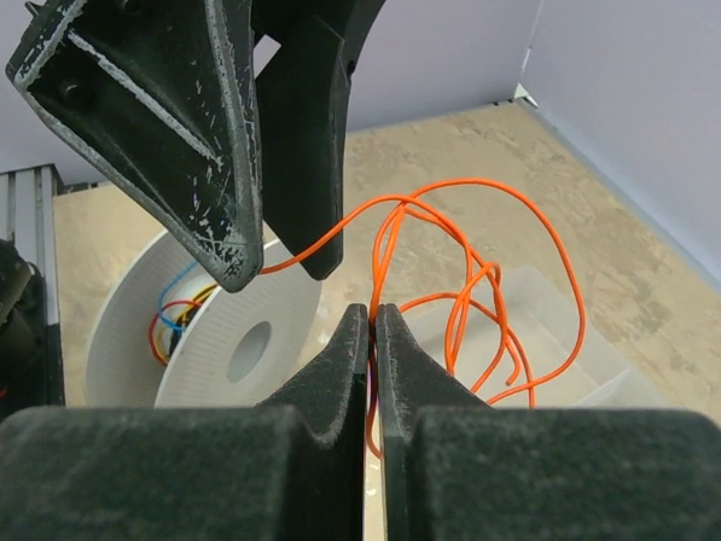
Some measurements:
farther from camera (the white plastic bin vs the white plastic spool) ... the white plastic bin
